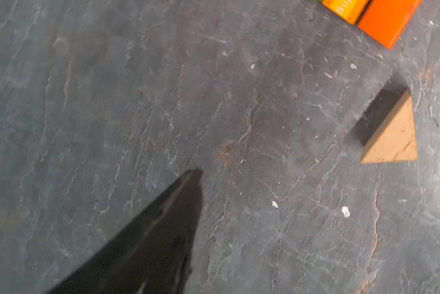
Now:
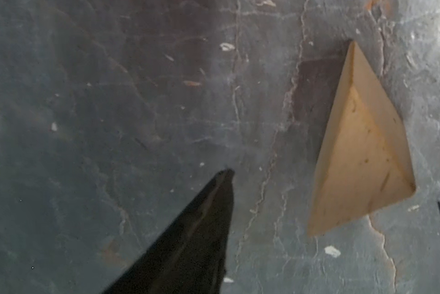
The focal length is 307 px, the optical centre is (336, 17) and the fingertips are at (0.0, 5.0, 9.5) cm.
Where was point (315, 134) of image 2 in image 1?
[370, 128]
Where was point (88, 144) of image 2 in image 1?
[261, 82]
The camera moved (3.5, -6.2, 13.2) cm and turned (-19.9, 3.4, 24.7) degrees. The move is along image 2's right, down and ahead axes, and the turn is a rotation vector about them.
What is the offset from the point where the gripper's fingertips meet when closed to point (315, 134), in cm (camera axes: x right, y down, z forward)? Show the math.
In image 1: (370, 128)
Lens distortion: small
Without the rotation = (370, 128) rotated by (19.9, -3.4, -24.7) degrees = (369, 1)
Shift in y = 1 - 134 = -133 px
Pixels from centre = 1 - 17 = -16 px
Depth = (focal length * move down - pixels from centre * move ahead) / shift = (307 * (-6.2) - (-16) * 13.2) / (-133) = (-1903.4 - (-211.2)) / (-133) = -1692.2 / (-133) = 12.7 cm
Right of the camera ≈ -0.9 cm
Down from the camera ≈ 4.5 cm
From the fingertips = (right, down, depth) - fingertips = (-0.9, 4.5, 12.7) - (0.0, 5.0, 9.5) = (-0.9, -0.5, 3.2) cm
Between the fingers? no
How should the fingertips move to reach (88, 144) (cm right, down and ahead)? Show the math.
In image 1: (261, 82)
Lens distortion: small
Without the rotation = (261, 82) rotated by (19.9, -3.4, -24.7) degrees = (255, 7)
Shift in x = 255 - 88 = 167 px
Pixels from centre = 255 - 336 = -81 px
Depth = (focal length * move right - pixels from centre * move ahead) / shift = (307 * 3.5 - (-81) * 13.2) / 167 = (1074.5 - (-1069.2)) / 167 = 2143.7 / 167 = 12.8 cm
Right of the camera ≈ -10.4 cm
Down from the camera ≈ 5.0 cm
From the fingertips = (right, down, depth) - fingertips = (-10.4, 5.0, 12.8) - (0.0, 5.0, 9.5) = (-10.4, 0.0, 3.3) cm
Between the fingers? no
